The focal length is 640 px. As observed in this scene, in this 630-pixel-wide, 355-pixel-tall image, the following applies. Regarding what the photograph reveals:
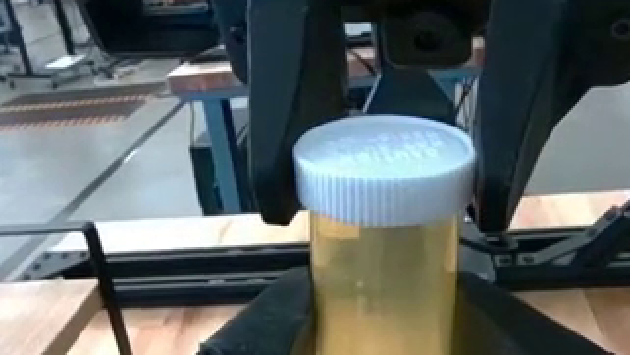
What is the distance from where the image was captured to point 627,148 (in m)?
2.814

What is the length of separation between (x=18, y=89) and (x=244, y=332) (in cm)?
577.6

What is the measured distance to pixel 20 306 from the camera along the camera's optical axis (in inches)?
12.42

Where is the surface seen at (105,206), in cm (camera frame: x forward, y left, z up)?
(285.5, 93.2, -13.3)

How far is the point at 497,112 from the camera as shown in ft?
0.353

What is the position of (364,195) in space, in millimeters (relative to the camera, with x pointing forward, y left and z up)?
(89, -7, -3)

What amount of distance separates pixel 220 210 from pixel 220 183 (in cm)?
15.2

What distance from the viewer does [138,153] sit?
135.80 inches

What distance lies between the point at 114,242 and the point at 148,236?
3.6cm

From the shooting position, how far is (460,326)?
0.094 metres

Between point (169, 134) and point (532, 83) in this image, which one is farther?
point (169, 134)

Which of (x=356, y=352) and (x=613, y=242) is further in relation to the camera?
(x=613, y=242)

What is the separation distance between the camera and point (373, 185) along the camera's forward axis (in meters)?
0.088

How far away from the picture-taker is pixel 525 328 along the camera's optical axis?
80 mm

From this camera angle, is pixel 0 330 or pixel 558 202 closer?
pixel 0 330

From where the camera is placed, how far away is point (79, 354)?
1.715 feet

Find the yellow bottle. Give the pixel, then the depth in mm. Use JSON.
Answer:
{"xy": [383, 253], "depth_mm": 92}
